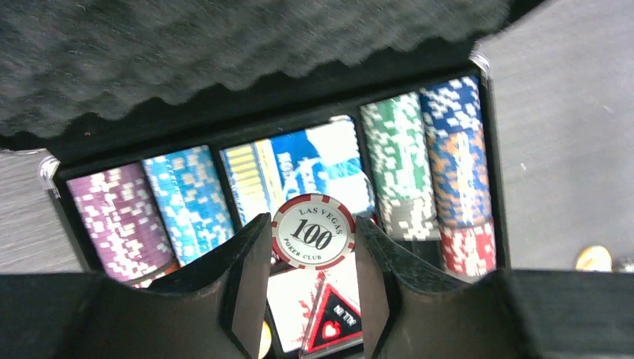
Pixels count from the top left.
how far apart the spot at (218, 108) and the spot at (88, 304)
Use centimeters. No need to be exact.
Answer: 17 cm
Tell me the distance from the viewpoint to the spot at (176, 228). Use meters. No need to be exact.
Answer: 0.20 m
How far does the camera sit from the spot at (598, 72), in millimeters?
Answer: 279 mm
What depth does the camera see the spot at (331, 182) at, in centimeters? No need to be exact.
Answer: 22 cm
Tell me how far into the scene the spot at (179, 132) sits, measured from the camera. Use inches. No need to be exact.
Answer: 8 in
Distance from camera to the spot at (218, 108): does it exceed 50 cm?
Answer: No
